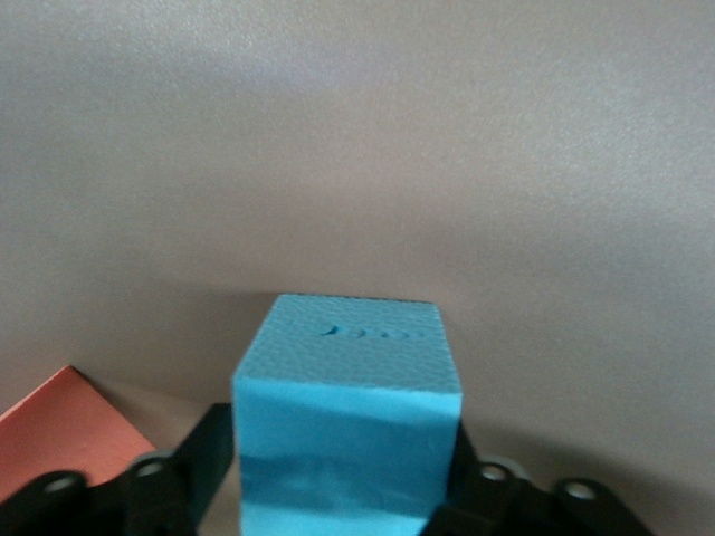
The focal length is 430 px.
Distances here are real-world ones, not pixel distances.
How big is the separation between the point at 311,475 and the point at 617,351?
0.126 meters

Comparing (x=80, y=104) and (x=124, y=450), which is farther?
(x=124, y=450)

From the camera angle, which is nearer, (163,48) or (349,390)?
(349,390)

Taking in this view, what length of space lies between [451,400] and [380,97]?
9.6 cm

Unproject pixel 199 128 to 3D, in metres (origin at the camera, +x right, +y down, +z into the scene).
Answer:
(-0.055, -0.049, 0.146)

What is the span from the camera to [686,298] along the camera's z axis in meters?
0.159

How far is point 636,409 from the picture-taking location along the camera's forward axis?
175 millimetres

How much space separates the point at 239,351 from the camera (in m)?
0.173

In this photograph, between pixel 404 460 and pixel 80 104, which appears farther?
pixel 80 104

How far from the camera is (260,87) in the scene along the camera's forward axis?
0.141m

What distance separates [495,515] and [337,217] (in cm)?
10.2

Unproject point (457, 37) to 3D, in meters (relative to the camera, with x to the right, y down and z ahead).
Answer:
(0.030, -0.074, 0.134)

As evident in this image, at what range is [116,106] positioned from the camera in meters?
0.144

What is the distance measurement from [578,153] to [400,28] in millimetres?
71

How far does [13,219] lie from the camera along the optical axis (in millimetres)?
158

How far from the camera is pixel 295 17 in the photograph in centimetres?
13.4

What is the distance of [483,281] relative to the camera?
0.525ft
